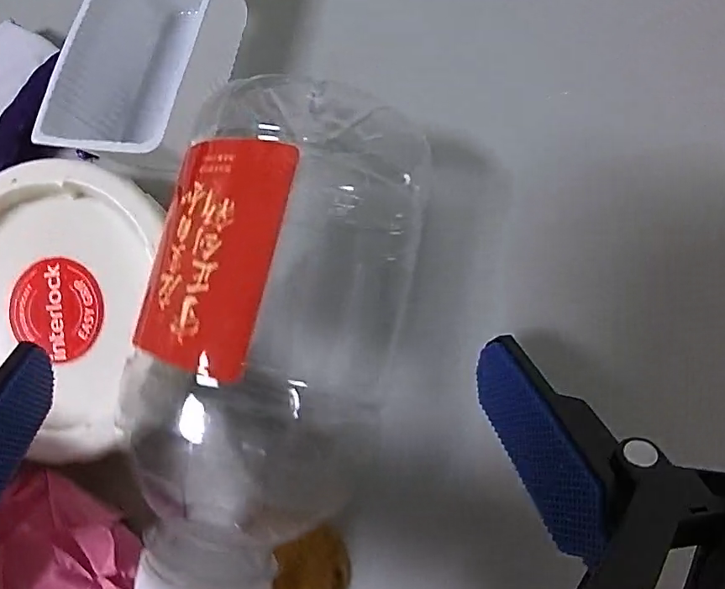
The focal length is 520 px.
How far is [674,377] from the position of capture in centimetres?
13.1

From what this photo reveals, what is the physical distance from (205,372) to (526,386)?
61 mm

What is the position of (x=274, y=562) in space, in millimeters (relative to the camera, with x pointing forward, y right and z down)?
(112, -18, 65)

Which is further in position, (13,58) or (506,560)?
(13,58)

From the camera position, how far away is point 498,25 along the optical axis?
15.3 cm

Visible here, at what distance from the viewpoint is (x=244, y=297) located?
0.294 ft

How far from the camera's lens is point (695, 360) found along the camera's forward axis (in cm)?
13.0

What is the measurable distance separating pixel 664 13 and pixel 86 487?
0.850 feet

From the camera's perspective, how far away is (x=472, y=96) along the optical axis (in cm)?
15.1

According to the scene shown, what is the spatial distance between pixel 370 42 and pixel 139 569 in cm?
16.9

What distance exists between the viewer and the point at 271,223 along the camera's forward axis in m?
0.091

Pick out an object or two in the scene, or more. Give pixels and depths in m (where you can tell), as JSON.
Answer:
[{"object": "crumpled pink wad", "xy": [69, 582], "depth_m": 0.110}, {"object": "clear plastic bottle", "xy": [312, 263]}, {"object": "white round lid", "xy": [35, 305], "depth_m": 0.136}, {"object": "white plastic tray", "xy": [144, 53], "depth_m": 0.162}]

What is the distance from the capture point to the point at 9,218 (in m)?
0.134

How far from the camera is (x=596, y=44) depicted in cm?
14.8

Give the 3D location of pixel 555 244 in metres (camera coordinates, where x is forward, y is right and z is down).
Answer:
(0.141, 0.056, -0.012)

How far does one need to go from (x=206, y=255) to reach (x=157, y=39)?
12.4cm

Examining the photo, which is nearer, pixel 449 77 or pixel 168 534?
pixel 168 534

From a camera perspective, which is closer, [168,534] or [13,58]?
[168,534]
